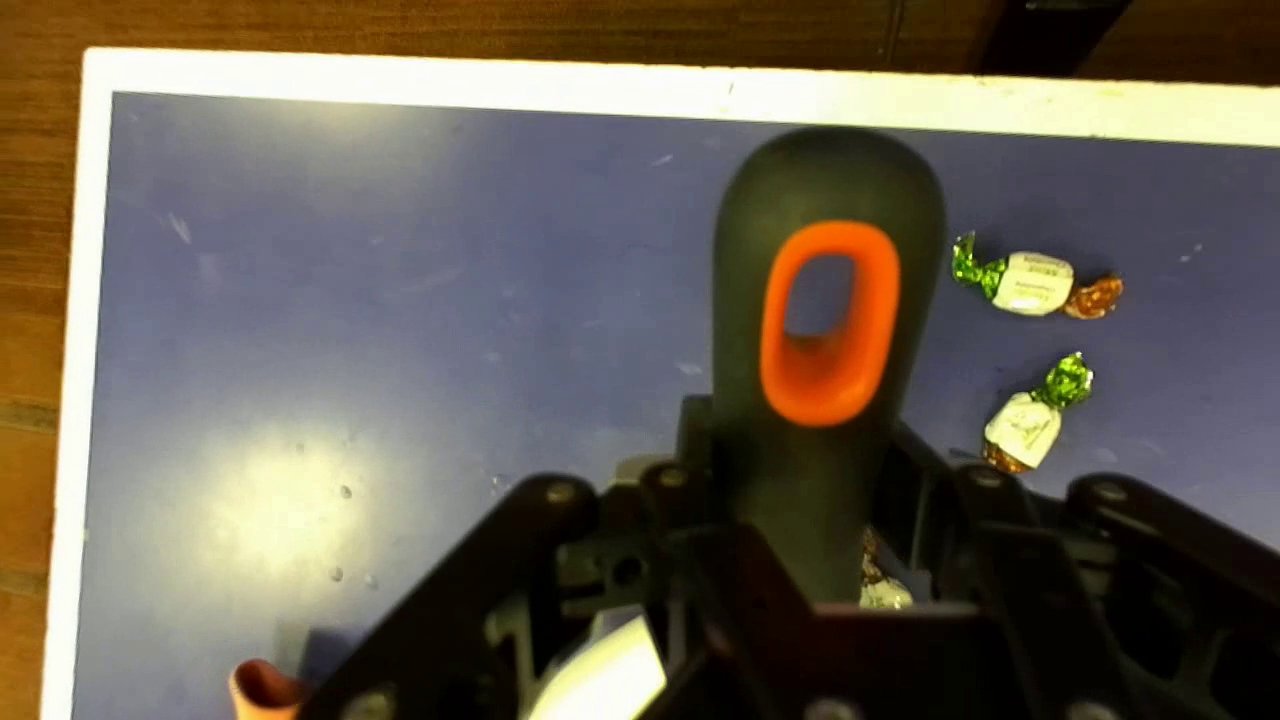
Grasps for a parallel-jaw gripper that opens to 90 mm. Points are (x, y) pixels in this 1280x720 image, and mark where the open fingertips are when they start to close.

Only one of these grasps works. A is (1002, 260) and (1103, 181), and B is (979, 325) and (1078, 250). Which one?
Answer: B

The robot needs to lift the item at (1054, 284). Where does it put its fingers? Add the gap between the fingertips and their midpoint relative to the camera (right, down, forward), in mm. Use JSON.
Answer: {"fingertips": [[970, 365], [1074, 198]], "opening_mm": 70, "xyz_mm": [138, -29, 271]}

